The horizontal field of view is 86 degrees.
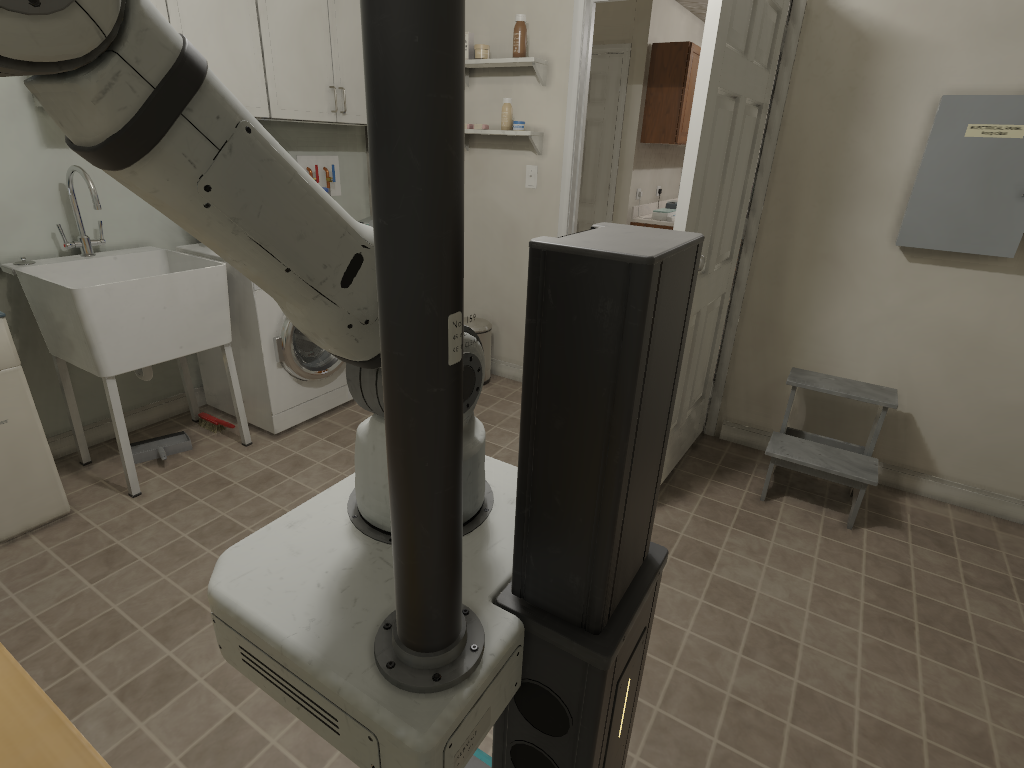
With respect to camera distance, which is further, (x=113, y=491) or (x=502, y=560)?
(x=113, y=491)

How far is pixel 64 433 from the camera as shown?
2.454m

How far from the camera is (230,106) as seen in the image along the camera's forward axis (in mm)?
322

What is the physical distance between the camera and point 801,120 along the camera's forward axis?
88.73 inches

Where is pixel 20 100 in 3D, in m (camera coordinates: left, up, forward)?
(1.843, 1.063, 2.068)

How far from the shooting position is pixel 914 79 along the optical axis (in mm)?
2033

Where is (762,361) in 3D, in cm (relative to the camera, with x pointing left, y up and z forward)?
(-119.9, 10.8, 264.1)

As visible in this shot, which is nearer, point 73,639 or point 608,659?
point 608,659

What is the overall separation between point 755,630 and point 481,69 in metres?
2.864

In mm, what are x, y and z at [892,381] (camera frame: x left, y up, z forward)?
(-1643, 11, 2382)

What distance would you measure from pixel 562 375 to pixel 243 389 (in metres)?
2.678

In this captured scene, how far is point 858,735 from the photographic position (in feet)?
4.685

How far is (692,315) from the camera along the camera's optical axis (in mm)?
2153

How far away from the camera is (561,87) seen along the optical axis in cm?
272.6

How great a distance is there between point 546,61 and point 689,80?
5.988ft

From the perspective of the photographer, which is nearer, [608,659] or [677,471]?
[608,659]

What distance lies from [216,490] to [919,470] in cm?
302.8

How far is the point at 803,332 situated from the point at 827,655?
4.602ft

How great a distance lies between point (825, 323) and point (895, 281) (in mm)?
301

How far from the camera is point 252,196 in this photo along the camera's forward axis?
34.3 cm

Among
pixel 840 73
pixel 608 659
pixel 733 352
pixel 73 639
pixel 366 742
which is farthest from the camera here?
pixel 733 352

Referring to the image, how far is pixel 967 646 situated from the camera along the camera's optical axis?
1704 millimetres

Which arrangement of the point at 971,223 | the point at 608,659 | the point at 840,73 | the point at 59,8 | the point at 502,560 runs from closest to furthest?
1. the point at 59,8
2. the point at 608,659
3. the point at 502,560
4. the point at 971,223
5. the point at 840,73
